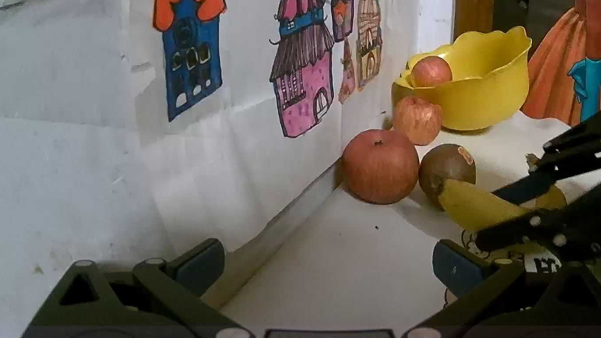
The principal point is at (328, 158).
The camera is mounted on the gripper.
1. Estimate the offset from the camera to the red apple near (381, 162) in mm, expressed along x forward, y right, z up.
[264, 43, 0]
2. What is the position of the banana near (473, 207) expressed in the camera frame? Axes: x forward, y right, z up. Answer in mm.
[211, 102, -32]
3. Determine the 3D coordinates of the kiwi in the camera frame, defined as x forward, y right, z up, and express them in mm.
[260, 101, 2]
